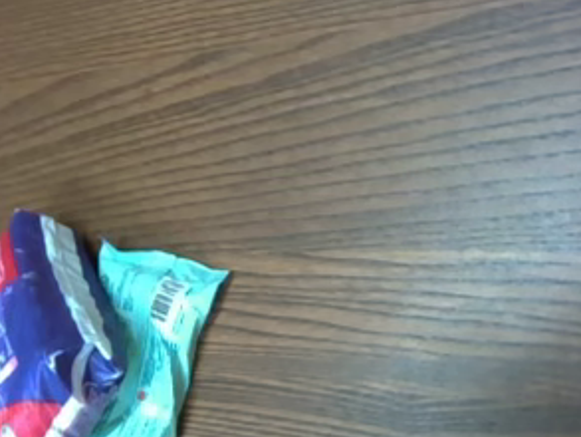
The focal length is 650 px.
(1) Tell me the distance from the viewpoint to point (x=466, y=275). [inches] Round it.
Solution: 13 inches
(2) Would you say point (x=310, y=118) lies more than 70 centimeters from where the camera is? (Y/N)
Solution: N
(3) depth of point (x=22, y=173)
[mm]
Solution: 434 millimeters
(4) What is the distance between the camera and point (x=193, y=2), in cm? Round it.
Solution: 40 centimeters
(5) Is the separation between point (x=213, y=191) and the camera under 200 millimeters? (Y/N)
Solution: N
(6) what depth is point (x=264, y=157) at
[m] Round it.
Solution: 0.37 meters
